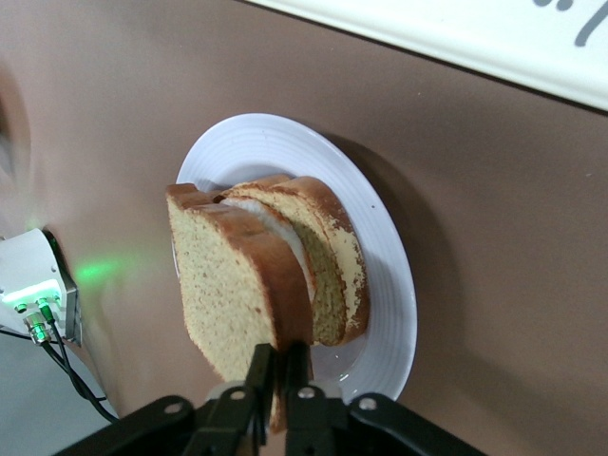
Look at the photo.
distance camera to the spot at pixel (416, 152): 195 mm
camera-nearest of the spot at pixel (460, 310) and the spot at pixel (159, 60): the spot at pixel (460, 310)
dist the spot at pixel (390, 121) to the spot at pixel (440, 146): 31 mm
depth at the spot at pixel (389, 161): 205 mm
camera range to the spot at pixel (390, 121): 199 mm
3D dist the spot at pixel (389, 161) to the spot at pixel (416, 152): 16 mm
